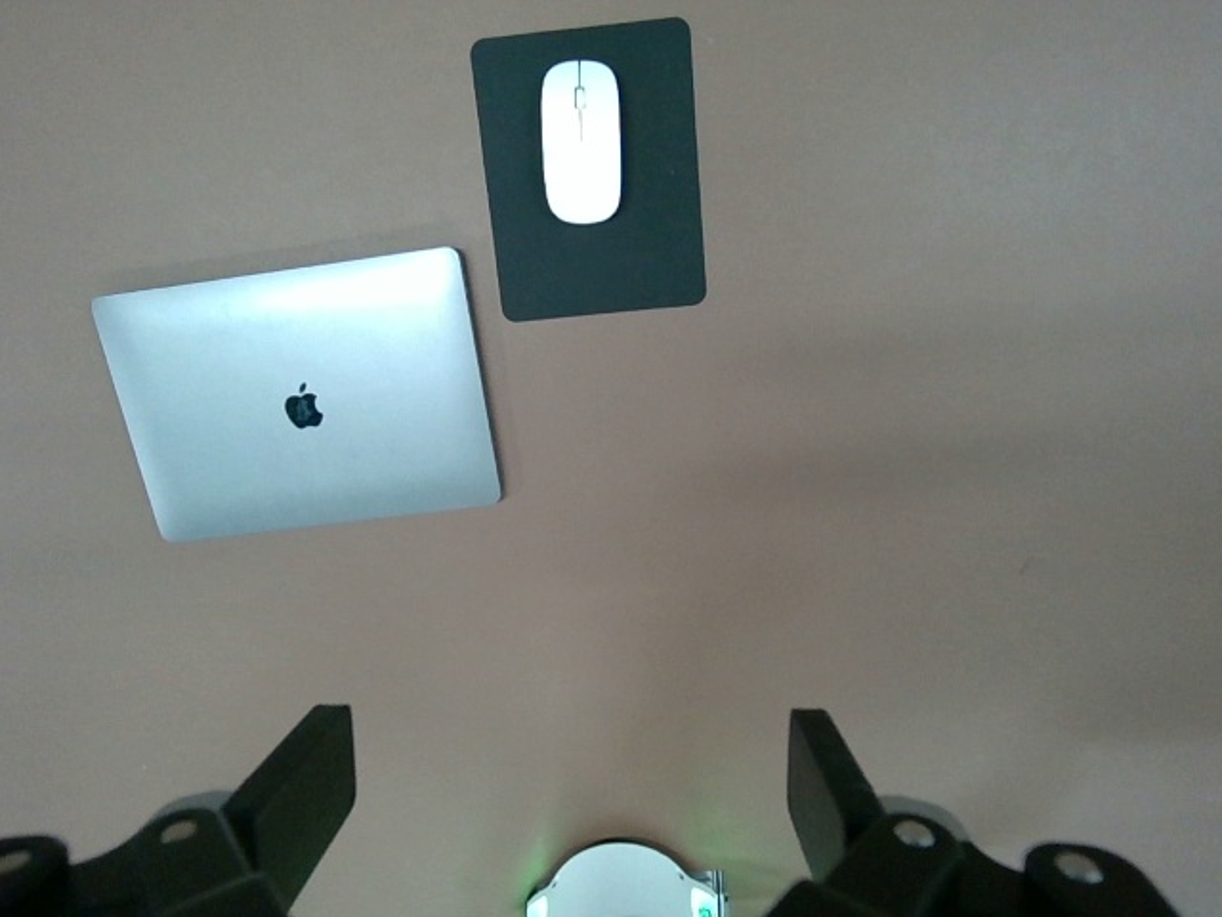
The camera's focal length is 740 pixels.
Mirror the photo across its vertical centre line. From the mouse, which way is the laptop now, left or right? Right.
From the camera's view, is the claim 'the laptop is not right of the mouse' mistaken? No.
